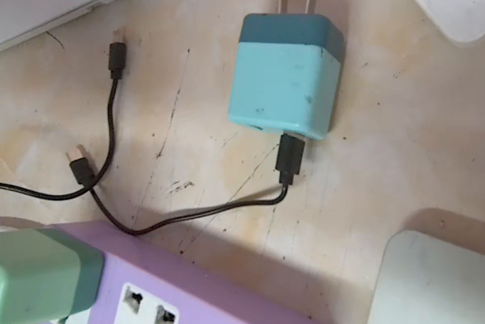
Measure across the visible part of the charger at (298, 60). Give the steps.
Real size ~ 4.5 cm
Endpoints: (237, 50), (340, 67)
Apparent size = sqrt((340 - 237)**2 + (67 - 50)**2) = 104 px
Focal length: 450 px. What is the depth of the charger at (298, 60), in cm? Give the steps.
Depth = focal length * real size / apparent size = 450 * 4.5 / 104 = 19.5 cm
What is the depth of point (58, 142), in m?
0.279
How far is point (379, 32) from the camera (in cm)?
19.5
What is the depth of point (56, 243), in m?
0.203
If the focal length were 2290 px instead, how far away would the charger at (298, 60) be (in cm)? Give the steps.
Depth = focal length * real size / apparent size = 2290 * 4.5 / 104 = 99.1 cm
